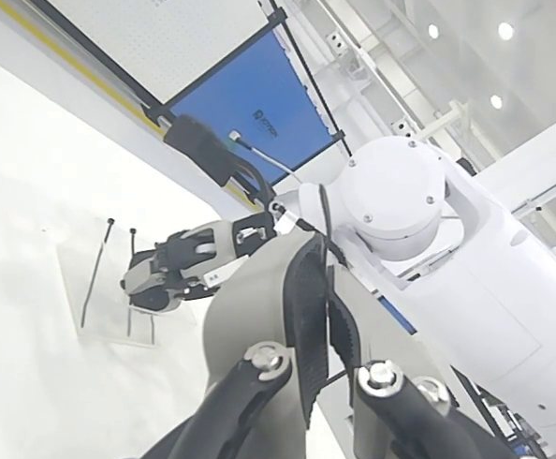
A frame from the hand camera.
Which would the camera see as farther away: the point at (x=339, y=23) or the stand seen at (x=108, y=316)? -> the point at (x=339, y=23)
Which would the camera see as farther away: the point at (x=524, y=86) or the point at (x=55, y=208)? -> the point at (x=524, y=86)
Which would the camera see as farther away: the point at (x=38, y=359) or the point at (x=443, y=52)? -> the point at (x=443, y=52)
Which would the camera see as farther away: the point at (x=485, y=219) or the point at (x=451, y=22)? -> the point at (x=451, y=22)
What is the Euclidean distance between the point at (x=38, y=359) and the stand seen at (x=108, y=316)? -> 0.09 m
